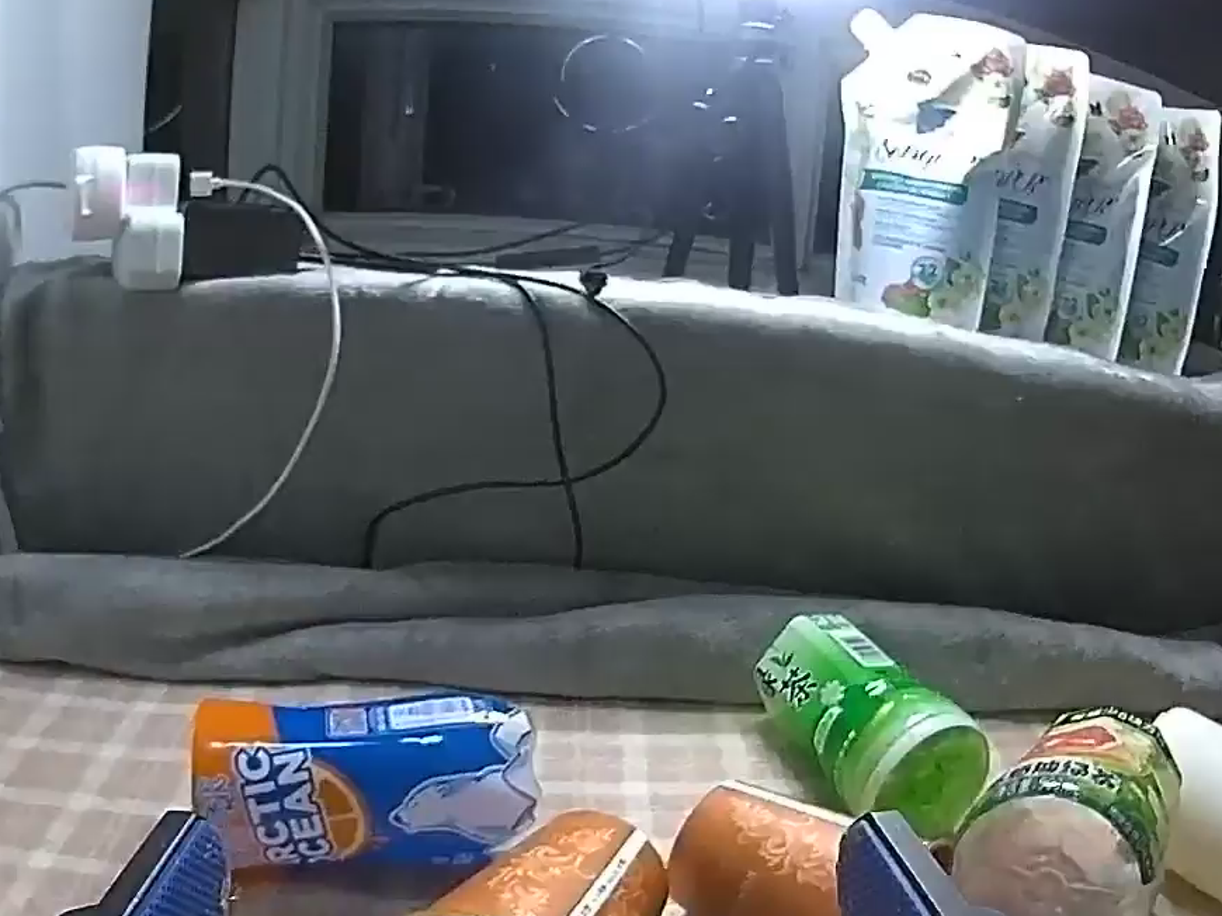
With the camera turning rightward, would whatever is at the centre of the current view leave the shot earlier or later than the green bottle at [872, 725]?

earlier

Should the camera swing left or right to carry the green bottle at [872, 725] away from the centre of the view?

left

